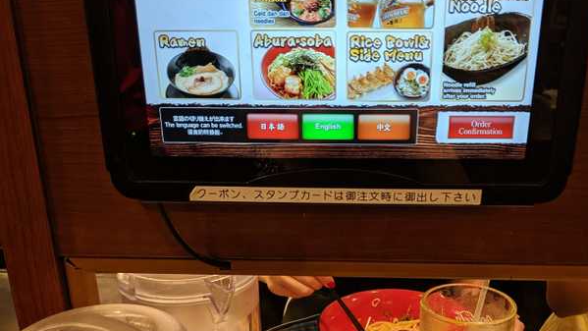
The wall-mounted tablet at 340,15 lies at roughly 55.5 centimetres from the camera.
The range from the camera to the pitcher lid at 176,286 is 70.7 centimetres.
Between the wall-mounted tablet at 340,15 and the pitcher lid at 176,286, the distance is 27.0 centimetres.
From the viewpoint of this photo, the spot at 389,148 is 58.6 centimetres away.
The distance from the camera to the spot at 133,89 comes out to 57.8 centimetres.
